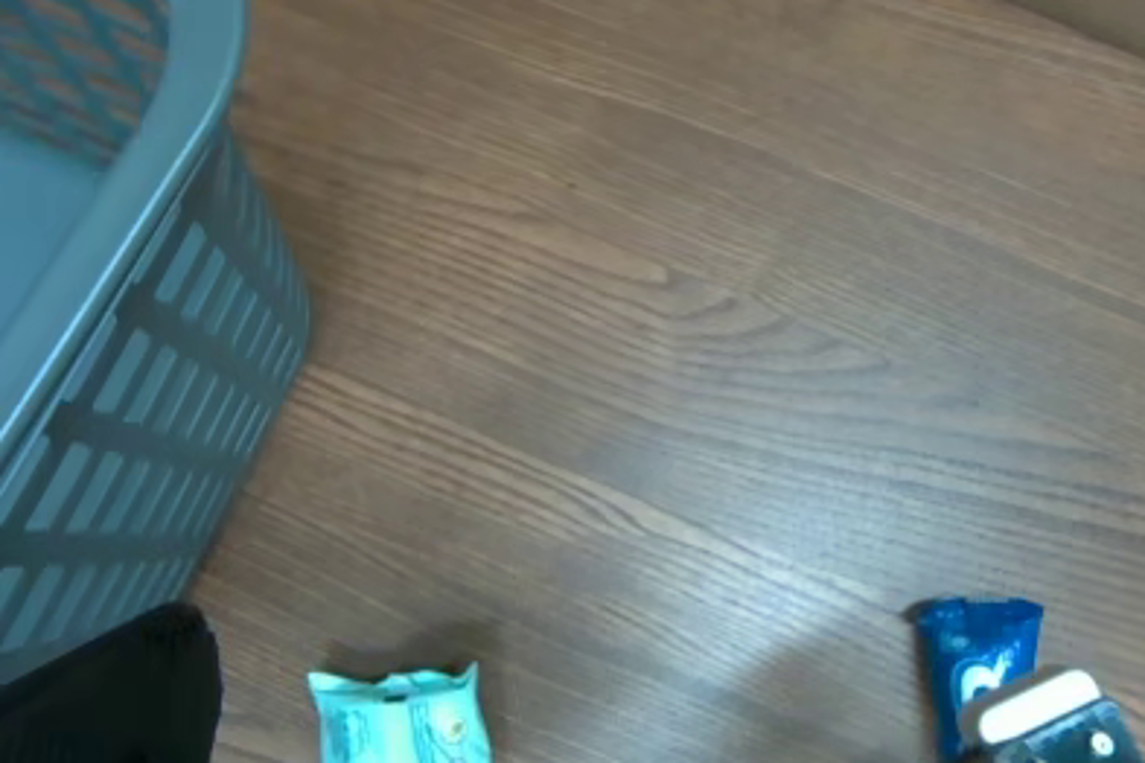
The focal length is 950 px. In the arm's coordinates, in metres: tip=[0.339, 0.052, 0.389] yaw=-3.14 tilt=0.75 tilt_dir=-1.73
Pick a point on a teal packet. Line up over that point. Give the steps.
Teal packet: pixel (397, 726)
Where the gripper would land: (586, 611)
Gap right in the image ≈ -0.081 m
Gap up in the image ≈ -0.049 m
Image right, in the arm's axes = (cos(yaw), sin(yaw)) = (cos(-3.14), sin(-3.14)) = (-1.000, -0.002)
Image up, in the arm's axes = (-sin(yaw), cos(yaw)) = (0.002, -1.000)
Move = gap right × image right + gap up × image up = -0.081 × (-1.000, -0.002) + (-0.049) × (0.002, -1.000) = (0.081, 0.049) m
Goal = tip + move = (0.339, 0.052) + (0.081, 0.049) = (0.420, 0.101) m
Distance to move = √(0.081² + 0.049²) = 0.095 m
Lined up before the move (within 0.02 m)? 0.095 ≥ 0.02, so no
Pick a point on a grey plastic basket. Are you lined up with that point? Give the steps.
Grey plastic basket: pixel (42, 310)
Where the gripper would land: (586, 611)
Gap right in the image ≈ -0.134 m
Gap up in the image ≈ 0.067 m
Image right, in the arm's axes = (cos(yaw), sin(yaw)) = (cos(-3.14), sin(-3.14)) = (-1.000, -0.002)
Image up, in the arm's axes = (-sin(yaw), cos(yaw)) = (0.002, -1.000)
Move = gap right × image right + gap up × image up = -0.134 × (-1.000, -0.002) + 0.067 × (0.002, -1.000) = (0.134, -0.067) m
Goal = tip + move = (0.339, 0.052) + (0.134, -0.067) = (0.473, -0.015) m
Distance to move = √(0.134² + (-0.067)²) = 0.150 m
Lined up (within 0.02 m)? 0.150 ≥ 0.02, so no
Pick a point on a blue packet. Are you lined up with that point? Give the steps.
Blue packet: pixel (974, 630)
Where the gripper would land: (586, 611)
Gap right in the image ≈ 0.191 m
Gap up in the image ≈ -0.007 m
Image right, in the arm's axes = (cos(yaw), sin(yaw)) = (cos(-3.14), sin(-3.14)) = (-1.000, -0.002)
Image up, in the arm's axes = (-sin(yaw), cos(yaw)) = (0.002, -1.000)
Move = gap right × image right + gap up × image up = 0.191 × (-1.000, -0.002) + (-0.007) × (0.002, -1.000) = (-0.191, 0.007) m
Goal = tip + move = (0.339, 0.052) + (-0.191, 0.007) = (0.148, 0.059) m
Distance to move = √((-0.191)² + 0.007²) = 0.191 m
Lined up (within 0.02 m)? 0.191 ≥ 0.02, so no
